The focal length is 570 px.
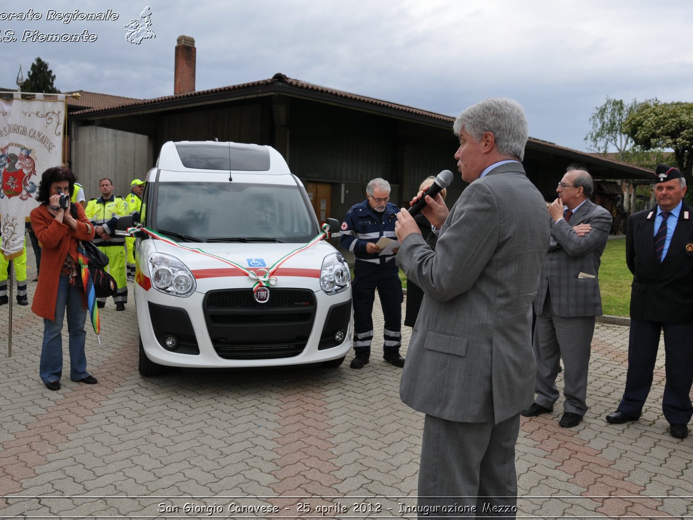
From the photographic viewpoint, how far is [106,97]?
30078 mm

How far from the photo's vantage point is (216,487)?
358 centimetres

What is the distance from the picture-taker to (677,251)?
4642 mm

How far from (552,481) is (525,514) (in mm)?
555

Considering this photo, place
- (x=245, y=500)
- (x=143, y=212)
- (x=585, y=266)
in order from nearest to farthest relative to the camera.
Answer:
(x=245, y=500), (x=585, y=266), (x=143, y=212)

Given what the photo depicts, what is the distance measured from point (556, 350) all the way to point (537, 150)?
696 inches

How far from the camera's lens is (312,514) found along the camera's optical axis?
334cm

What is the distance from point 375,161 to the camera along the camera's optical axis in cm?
1839

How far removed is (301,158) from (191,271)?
11003 millimetres

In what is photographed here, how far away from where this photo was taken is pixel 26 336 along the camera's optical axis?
7.49 m

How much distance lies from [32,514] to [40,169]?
4.46m

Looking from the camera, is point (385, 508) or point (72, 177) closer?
point (385, 508)

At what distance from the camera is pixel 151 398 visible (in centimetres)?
524

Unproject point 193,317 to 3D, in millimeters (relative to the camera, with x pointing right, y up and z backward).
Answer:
(-1369, -511, -5093)

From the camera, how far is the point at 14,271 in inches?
373

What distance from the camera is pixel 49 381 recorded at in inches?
213

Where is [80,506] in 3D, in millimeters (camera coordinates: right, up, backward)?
(-1543, -1429, -3294)

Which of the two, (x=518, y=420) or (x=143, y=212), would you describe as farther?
(x=143, y=212)

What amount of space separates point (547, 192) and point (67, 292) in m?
25.4

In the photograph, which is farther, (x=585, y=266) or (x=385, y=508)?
(x=585, y=266)

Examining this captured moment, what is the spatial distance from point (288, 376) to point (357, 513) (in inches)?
108

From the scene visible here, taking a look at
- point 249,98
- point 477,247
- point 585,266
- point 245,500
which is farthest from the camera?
point 249,98

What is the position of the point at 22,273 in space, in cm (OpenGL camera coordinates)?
(-512, -22, -896)
